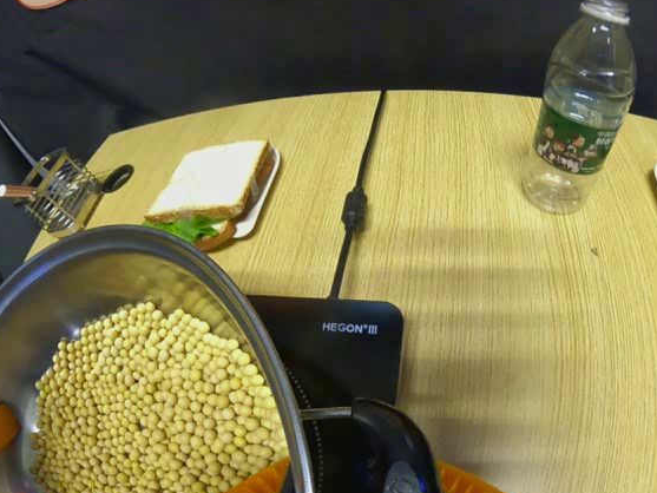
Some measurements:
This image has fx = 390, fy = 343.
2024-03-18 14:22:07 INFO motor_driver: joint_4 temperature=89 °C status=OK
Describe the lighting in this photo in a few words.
Bright and fairly even

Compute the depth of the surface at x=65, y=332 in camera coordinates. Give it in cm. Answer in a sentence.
Seen from the camera, the surface at x=65, y=332 lies at a depth of 21.4 centimeters.

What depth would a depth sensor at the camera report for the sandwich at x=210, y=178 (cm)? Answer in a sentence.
The sandwich at x=210, y=178 is at a depth of 36.3 centimeters.

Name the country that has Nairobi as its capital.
Nairobi is the capital of Kenya.

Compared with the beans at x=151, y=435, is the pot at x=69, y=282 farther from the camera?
yes

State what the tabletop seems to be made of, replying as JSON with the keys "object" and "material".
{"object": "tabletop", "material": "wood or wood-look laminate"}

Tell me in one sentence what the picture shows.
A metal pot of round, pale yellow beans is held above a wooden table with a sandwich, a clear plastic bottle, a small wire basket and a black cooktop.

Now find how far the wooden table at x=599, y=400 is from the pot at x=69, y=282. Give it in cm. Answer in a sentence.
The estimated distance from the wooden table at x=599, y=400 to the pot at x=69, y=282 is 36.5 centimeters.

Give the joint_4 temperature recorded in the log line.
89 °C

